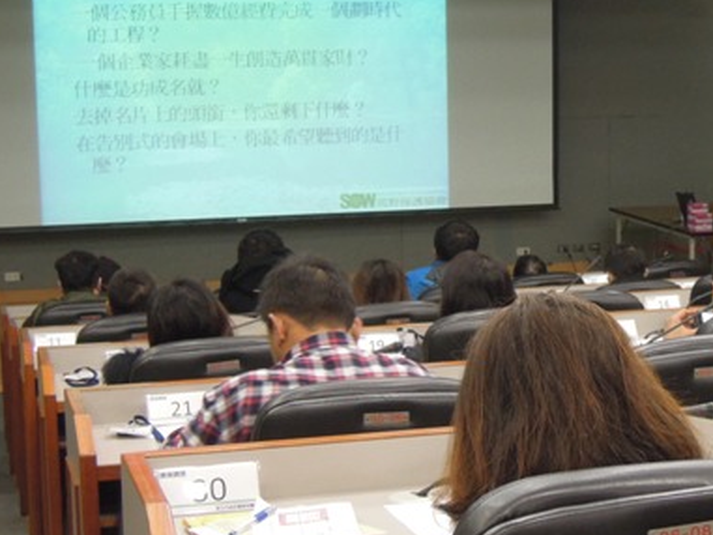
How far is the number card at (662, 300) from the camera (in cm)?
741.2
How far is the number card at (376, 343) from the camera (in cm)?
583.4
